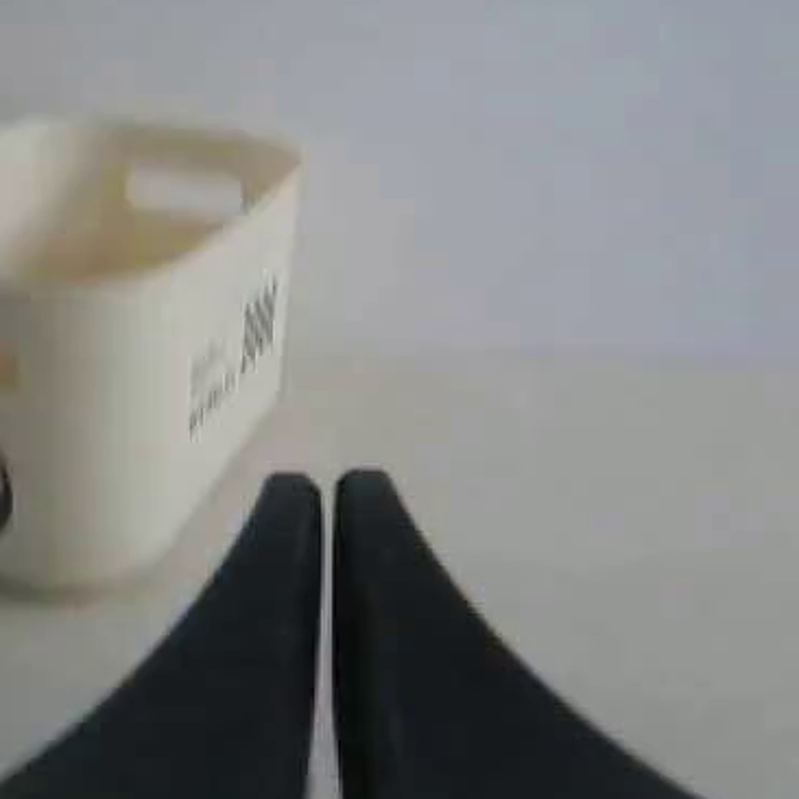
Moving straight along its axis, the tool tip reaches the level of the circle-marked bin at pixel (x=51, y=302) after 10.9 inches.
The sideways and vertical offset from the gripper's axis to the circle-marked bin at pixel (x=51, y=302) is 4.2 inches left and 3.4 inches down.
